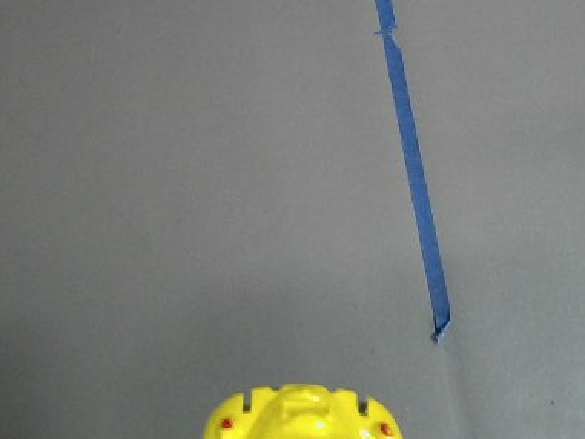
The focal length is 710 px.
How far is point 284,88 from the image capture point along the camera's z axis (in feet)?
1.426

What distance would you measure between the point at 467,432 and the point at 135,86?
0.909 feet

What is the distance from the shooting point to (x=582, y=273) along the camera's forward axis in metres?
0.422

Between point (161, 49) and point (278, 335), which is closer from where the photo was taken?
point (278, 335)

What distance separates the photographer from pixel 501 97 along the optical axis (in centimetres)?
44.4

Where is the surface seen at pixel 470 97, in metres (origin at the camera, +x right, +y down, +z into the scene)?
(0.107, -0.074, 0.442)

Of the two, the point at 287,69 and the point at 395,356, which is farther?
the point at 287,69

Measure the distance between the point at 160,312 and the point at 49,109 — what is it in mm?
140

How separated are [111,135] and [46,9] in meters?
0.092

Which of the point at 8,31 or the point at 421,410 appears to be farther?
the point at 8,31

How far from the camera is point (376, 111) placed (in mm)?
436

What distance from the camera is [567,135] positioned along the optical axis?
0.441m

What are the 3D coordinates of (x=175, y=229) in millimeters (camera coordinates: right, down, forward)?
(-68, 6, 410)

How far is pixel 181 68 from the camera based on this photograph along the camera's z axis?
1.419 ft

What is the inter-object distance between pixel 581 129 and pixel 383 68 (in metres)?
0.124

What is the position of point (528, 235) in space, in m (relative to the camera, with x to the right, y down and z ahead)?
(0.137, 0.010, 0.425)

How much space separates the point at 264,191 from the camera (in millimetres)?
419

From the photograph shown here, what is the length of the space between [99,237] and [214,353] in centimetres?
9.5

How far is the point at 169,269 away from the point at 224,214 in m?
0.046

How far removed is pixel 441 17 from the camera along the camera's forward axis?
17.83 inches

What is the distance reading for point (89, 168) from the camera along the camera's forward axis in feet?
1.358
